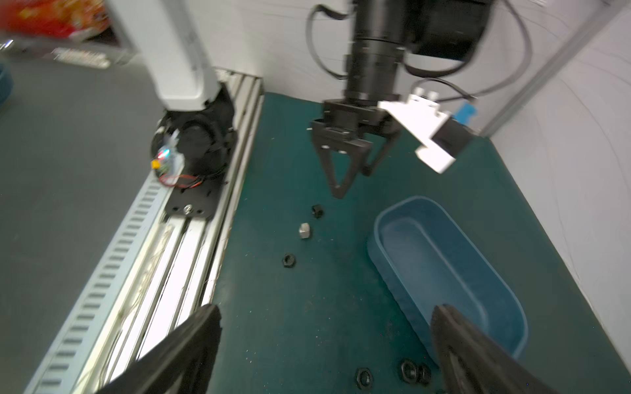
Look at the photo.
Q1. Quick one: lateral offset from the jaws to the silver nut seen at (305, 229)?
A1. 3.0 cm to the left.

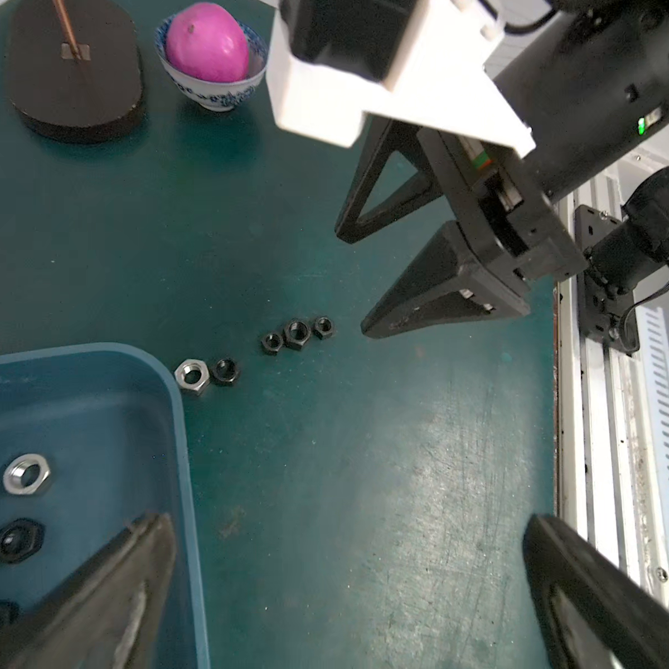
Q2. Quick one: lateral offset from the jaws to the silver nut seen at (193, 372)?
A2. 12.4 cm to the left.

